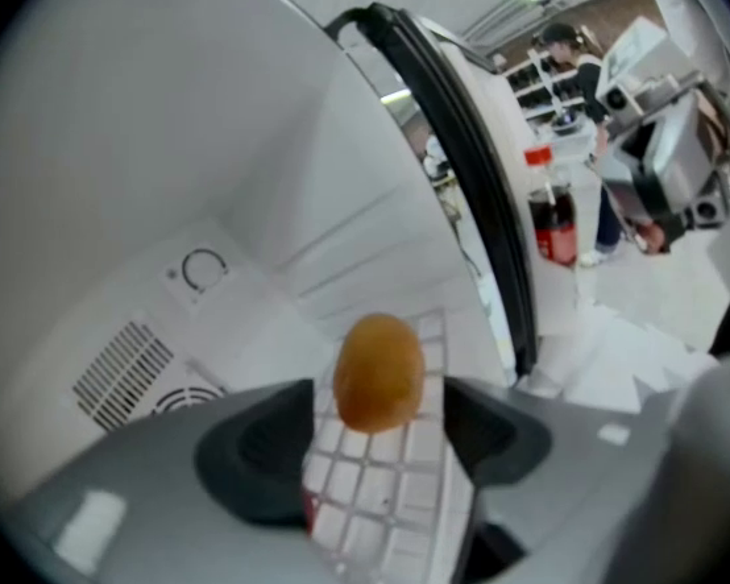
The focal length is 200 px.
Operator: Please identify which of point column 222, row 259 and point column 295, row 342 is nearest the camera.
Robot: Point column 222, row 259.
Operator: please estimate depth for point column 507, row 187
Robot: 129 millimetres.
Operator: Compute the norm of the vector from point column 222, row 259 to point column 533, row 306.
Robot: 351 millimetres.
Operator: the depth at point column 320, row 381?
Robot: 236 millimetres.
